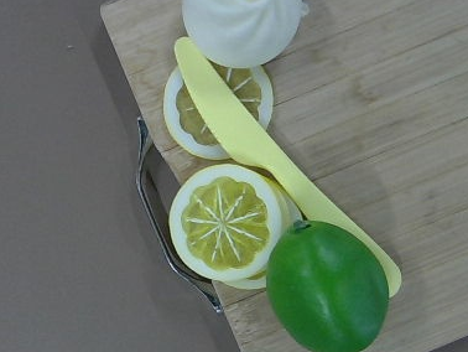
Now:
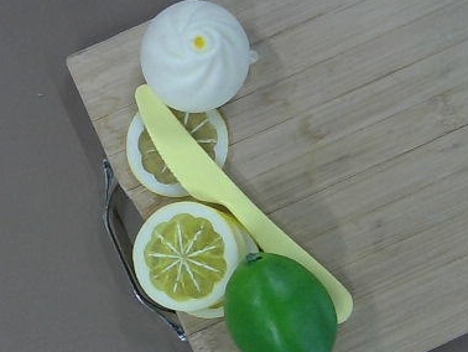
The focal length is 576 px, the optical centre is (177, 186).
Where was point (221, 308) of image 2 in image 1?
[261, 278]
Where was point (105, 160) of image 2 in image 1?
[140, 118]
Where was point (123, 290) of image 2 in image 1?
[154, 259]
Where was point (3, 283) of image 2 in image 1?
[27, 247]
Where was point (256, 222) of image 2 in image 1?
[302, 189]
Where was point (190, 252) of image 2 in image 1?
[230, 218]
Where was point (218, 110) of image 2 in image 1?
[263, 68]
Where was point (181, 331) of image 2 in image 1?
[216, 302]
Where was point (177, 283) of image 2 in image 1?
[216, 251]
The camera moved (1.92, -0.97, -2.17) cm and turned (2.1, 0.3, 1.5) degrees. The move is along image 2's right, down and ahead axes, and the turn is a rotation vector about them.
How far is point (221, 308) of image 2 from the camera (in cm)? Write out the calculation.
Match in image 1: (261, 278)
Lens distortion: small
Corrected for the turn = (261, 278) rotated by (-2.1, -0.3, -1.5) degrees = (261, 297)
Parallax in x = 261 - 221 = 40 px
Pixels from centre = 261 - 177 = 84 px
Depth = (focal length · move right - pixels from centre · move ahead) / parallax = (576 · 1.92 - 84 · (-2.17)) / 40 = (1105.92 - (-182.28)) / 40 = 1288.2 / 40 = 32.2 cm
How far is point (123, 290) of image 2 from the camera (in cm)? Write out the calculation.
Match in image 1: (154, 259)
Lens distortion: small
Corrected for the turn = (154, 259) rotated by (-2.1, -0.3, -1.5) degrees = (153, 281)
Parallax in x = 153 - 123 = 30 px
Pixels from centre = 153 - 177 = -24 px
Depth = (focal length · move right - pixels from centre · move ahead) / parallax = (576 · 1.92 - (-24) · (-2.17)) / 30 = (1105.92 - 52.08) / 30 = 1053.84 / 30 = 35.1 cm
